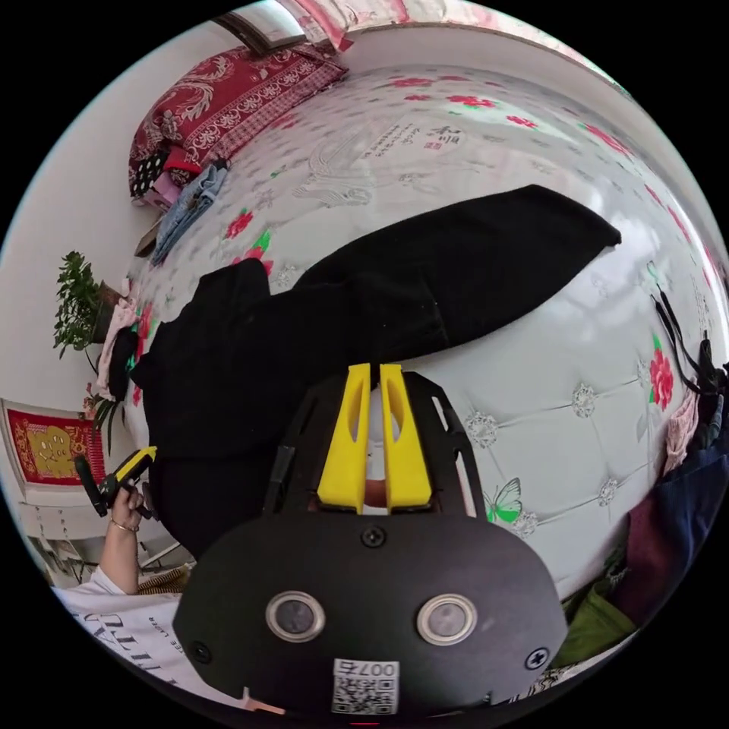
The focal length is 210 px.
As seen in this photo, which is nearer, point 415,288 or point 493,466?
point 493,466

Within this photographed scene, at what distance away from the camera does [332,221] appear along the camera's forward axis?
267 mm

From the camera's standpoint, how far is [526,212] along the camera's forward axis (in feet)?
0.570

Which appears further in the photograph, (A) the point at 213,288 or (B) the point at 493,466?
(A) the point at 213,288

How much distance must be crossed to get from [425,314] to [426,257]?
7.0 centimetres

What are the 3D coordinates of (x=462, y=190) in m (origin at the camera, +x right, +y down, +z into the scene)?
(0.138, -0.247, 0.214)

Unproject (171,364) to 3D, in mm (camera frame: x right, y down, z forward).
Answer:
(-386, -10, 328)

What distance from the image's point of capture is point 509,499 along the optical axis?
0.153m

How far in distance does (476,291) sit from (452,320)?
0.135ft

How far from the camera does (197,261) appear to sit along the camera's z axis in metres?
0.384

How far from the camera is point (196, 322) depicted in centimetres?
31.3

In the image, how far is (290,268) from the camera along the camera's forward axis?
0.896 feet

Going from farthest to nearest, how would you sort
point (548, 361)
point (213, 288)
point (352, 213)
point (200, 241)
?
point (200, 241), point (213, 288), point (352, 213), point (548, 361)

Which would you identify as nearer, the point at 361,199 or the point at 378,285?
the point at 378,285

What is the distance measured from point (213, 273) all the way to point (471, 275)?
1.383 ft

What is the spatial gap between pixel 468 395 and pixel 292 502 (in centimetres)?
17.5

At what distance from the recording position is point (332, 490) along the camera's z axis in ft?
0.197

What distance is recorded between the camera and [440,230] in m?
0.204

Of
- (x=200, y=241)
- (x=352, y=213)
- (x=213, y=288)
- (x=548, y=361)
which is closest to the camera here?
(x=548, y=361)

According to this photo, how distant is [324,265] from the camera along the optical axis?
0.758 ft

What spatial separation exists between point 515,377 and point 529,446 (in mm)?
68

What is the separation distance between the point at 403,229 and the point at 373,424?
8.72 inches

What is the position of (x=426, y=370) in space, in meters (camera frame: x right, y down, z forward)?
(0.061, 0.001, 0.199)
